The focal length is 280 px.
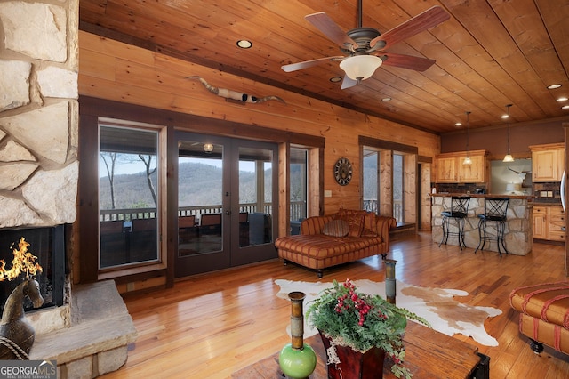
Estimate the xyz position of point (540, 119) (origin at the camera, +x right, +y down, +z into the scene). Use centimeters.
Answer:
(670, -183, 736)

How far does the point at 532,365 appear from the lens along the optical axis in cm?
216

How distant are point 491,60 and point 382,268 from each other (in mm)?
3484

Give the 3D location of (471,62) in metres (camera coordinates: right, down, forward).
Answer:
(2.72, -1.84, 4.08)

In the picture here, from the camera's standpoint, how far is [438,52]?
3742mm

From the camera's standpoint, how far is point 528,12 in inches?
114

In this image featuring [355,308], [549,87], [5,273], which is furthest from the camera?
[549,87]

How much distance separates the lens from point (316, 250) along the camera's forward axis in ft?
13.6

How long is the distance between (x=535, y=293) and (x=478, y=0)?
2.72 m

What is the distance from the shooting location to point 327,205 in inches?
227

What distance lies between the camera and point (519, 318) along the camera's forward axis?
265 centimetres

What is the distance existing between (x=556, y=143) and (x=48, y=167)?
9600 mm

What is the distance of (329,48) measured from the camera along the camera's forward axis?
3709mm

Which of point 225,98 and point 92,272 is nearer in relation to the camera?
point 92,272

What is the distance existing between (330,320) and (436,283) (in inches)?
133

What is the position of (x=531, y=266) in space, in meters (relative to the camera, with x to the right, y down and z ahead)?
(4.20, 1.31, 4.78)

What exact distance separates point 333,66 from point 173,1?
2.37 meters

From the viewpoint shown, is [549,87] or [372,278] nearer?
[372,278]

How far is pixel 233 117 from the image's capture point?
444 cm

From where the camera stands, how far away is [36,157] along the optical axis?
6.53ft

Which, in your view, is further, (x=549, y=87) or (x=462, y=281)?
(x=549, y=87)

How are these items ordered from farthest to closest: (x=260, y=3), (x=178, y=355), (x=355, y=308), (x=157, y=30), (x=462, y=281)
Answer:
(x=462, y=281), (x=157, y=30), (x=260, y=3), (x=178, y=355), (x=355, y=308)

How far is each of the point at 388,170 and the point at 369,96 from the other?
87.9 inches
